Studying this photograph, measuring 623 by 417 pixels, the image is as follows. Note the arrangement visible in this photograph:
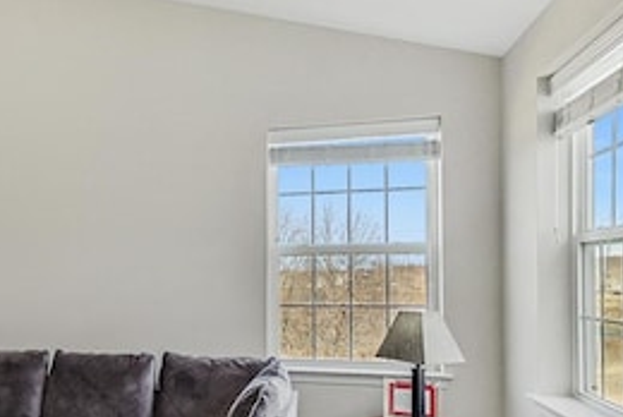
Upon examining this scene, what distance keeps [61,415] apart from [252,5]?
92.6 inches

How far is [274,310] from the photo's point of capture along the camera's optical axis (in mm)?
3721

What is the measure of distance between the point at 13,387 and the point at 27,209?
108 centimetres

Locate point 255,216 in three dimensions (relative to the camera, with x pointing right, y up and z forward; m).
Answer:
(-0.33, -0.05, 3.74)

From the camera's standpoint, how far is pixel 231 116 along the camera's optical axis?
3787 millimetres

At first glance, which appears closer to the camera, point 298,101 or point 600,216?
point 600,216

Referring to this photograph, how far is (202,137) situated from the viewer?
3776 millimetres

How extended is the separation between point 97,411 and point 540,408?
2016 mm

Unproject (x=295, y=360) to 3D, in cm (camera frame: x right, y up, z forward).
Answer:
(-10, -84, 372)

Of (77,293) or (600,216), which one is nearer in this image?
(600,216)

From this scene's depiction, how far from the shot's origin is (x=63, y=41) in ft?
12.6

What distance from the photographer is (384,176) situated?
12.6 ft

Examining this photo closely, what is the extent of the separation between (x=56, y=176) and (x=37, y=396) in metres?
1.30

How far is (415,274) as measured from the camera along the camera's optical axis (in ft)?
12.4

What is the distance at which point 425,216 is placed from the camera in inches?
149

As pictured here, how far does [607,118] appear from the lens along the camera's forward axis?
2971 millimetres

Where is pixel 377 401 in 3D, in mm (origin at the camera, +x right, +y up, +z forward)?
(320, -1024, 3631)

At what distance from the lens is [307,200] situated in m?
3.84

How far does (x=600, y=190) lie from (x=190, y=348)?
6.76ft

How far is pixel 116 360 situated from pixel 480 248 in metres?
1.94
